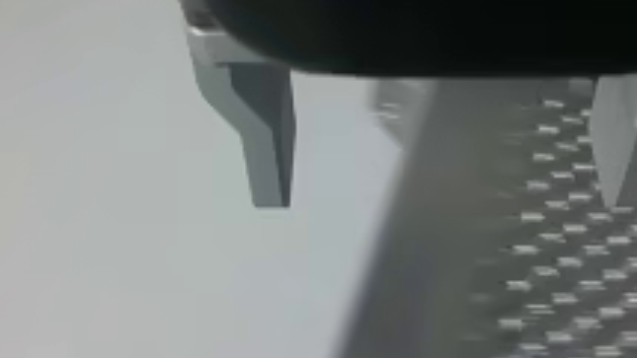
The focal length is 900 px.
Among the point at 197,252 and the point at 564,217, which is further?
the point at 564,217

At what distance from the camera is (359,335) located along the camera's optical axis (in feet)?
1.165

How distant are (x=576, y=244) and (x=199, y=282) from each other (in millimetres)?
165

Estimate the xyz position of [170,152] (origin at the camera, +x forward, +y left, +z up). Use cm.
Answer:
(41.9, 6.8, 1.2)

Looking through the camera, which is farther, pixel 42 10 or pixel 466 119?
pixel 42 10

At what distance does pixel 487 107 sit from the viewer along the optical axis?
447 millimetres

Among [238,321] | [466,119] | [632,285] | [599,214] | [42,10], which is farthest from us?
[42,10]

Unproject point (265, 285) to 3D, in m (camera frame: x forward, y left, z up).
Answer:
(0.370, 0.022, -0.043)

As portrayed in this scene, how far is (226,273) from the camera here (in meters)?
0.372

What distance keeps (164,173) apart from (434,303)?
0.135m

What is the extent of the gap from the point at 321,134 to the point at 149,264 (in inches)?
4.36

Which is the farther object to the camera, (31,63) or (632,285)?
(31,63)

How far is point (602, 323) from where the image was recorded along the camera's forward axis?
0.368 m

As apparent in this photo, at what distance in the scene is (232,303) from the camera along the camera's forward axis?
36.3 centimetres

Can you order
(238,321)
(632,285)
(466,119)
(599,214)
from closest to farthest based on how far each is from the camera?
(238,321)
(632,285)
(599,214)
(466,119)

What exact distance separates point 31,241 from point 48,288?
0.085 feet

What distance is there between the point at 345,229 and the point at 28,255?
0.130 meters

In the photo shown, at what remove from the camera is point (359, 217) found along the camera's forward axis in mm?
399

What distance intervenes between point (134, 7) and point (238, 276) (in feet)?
0.643

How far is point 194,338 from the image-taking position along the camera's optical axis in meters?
0.351

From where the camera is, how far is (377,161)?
426 mm

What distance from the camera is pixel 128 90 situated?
447 millimetres

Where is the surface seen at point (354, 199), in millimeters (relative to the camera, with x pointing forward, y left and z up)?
(406, -16, -9)
